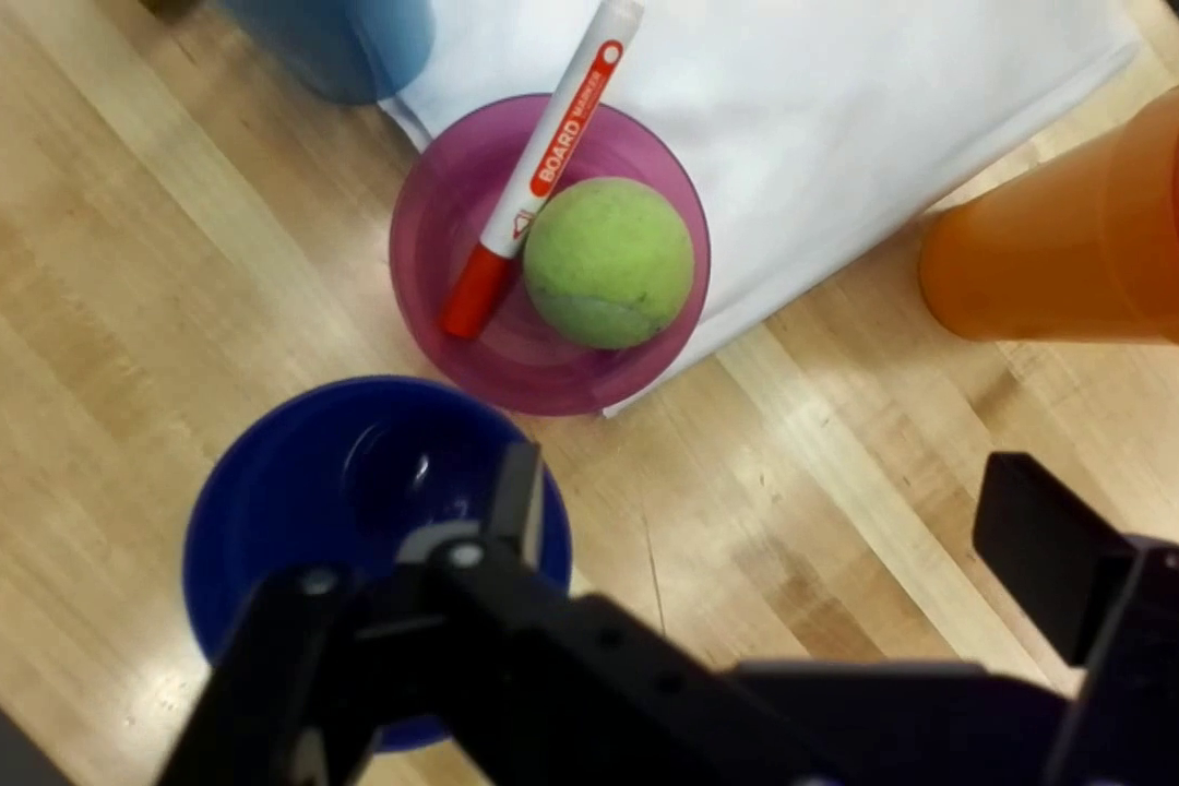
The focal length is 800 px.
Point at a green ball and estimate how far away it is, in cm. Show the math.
Position in the image: (610, 249)
Opposite edges: (549, 324), (669, 203)
Span in pixels = sqrt((669 - 549)**2 + (324 - 203)**2) = 170 px
Real span ~ 6.2 cm
Distance from the camera = focal length * real span / span in pixels = 800 * 6.2 / 170 = 29.2 cm
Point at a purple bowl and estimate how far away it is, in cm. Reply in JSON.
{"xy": [523, 369], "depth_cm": 31.3}
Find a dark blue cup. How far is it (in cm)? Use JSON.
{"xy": [353, 45], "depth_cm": 26.9}
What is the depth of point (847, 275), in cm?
36.7
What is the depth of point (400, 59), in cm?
30.5
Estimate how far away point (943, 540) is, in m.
0.375
